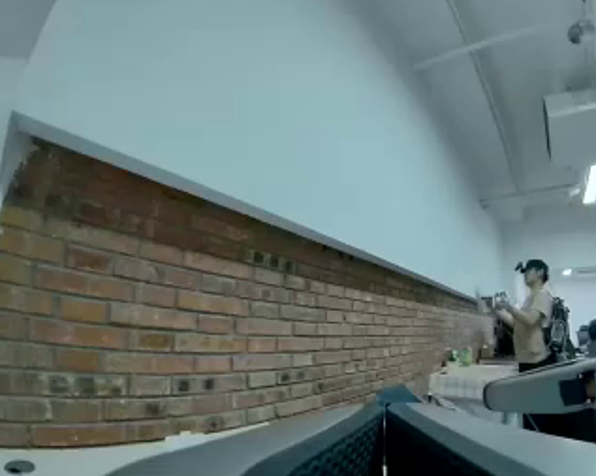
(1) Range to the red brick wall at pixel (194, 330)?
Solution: The red brick wall at pixel (194, 330) sits about 32.8 inches away.
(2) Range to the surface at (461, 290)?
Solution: The surface at (461, 290) sits about 87.2 inches away.
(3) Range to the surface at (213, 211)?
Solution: The surface at (213, 211) sits about 37.3 inches away.
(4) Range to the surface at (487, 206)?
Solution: The surface at (487, 206) sits about 141.8 inches away.
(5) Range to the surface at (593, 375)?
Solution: The surface at (593, 375) sits about 4.3 inches away.
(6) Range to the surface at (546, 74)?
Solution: The surface at (546, 74) sits about 70.8 inches away.
